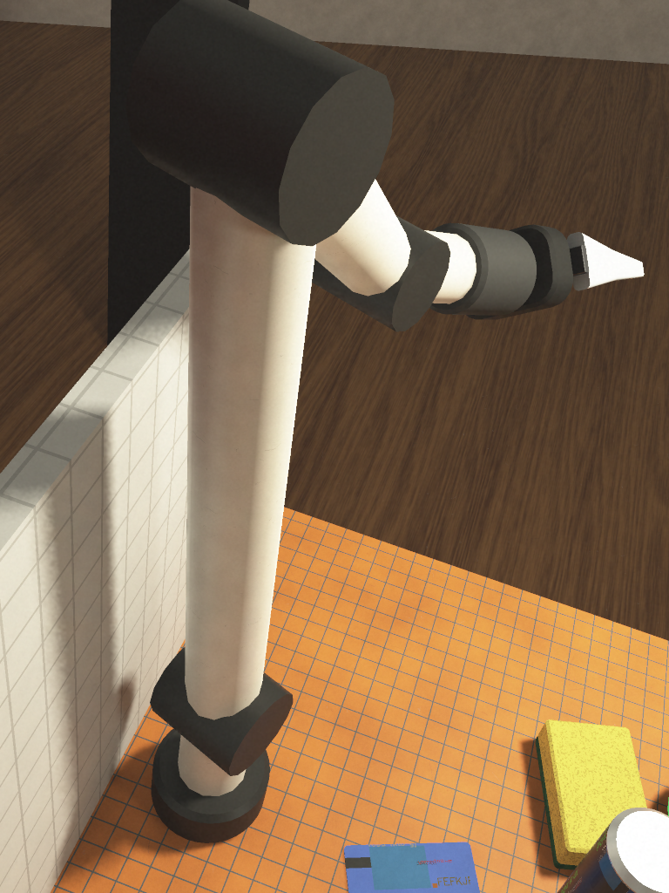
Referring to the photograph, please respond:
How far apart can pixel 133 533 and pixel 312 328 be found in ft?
5.773

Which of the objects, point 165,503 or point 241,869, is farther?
point 241,869

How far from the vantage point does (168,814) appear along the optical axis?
621mm

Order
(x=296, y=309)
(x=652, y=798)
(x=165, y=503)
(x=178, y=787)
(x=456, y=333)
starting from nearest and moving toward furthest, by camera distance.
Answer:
1. (x=296, y=309)
2. (x=165, y=503)
3. (x=178, y=787)
4. (x=652, y=798)
5. (x=456, y=333)

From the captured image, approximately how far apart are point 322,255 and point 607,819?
0.445 m

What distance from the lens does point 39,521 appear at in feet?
1.266

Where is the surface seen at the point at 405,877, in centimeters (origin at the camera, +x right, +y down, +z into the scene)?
(4.6, 27.7, 63.8)

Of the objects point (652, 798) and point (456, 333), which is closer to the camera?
point (652, 798)

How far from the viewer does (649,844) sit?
537 millimetres

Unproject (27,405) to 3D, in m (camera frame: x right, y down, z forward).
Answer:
(-0.594, -0.080, 1.920)

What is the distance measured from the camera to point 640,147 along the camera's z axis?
3.253m

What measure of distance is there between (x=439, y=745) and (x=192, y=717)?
0.225 meters

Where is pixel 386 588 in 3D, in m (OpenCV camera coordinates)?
(0.042, 0.115, 0.809)

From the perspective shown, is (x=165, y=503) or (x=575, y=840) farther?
(x=575, y=840)

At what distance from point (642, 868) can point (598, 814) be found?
0.138 metres

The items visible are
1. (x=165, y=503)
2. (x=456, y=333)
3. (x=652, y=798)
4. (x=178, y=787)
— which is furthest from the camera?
(x=456, y=333)

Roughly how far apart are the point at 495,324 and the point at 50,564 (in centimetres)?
205.7

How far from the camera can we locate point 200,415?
38.9 cm

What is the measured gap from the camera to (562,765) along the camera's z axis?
68.5cm

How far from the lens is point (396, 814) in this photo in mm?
669

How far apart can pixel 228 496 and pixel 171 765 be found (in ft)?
0.946

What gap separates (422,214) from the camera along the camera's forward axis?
2.704 m

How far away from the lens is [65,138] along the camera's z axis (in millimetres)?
2682
